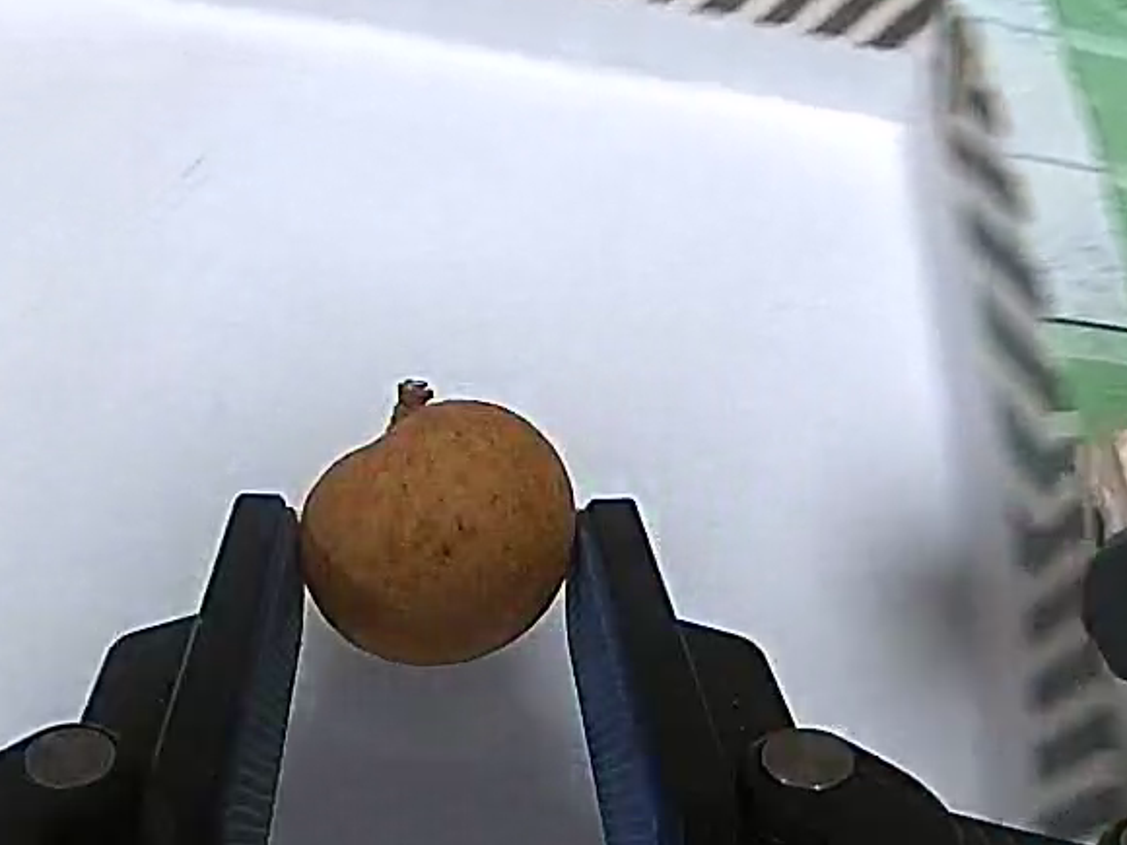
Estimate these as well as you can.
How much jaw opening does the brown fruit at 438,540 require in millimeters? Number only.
27
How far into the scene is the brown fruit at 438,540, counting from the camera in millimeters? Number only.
109
